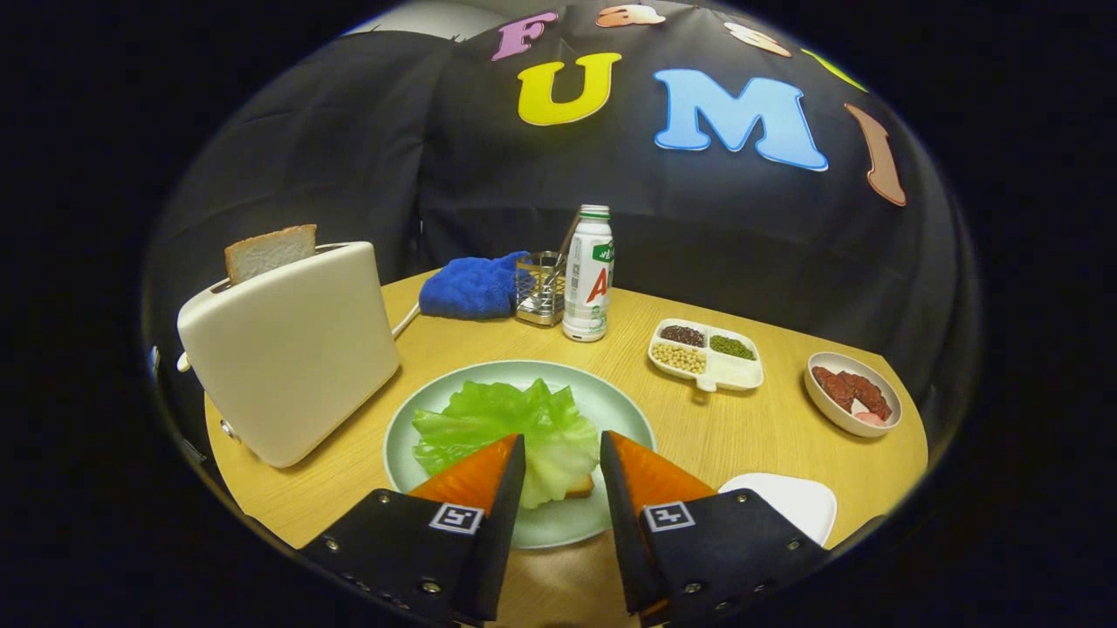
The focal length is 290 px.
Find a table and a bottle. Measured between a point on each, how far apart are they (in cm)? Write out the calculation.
Table: pixel (454, 349), depth ≈ 36.2 cm
Bottle: pixel (587, 275), depth ≈ 35.6 cm
Offset across the image ≈ 20.9 cm
Depth offset = 36.2 - 35.6 = 0.6 cm
Straight-line distance = √(offset across the image² + depth offset²) = √(20.9² + 0.6²) = 20.9 cm
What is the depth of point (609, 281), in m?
0.373
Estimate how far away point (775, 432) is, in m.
0.225
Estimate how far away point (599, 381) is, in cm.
26.3
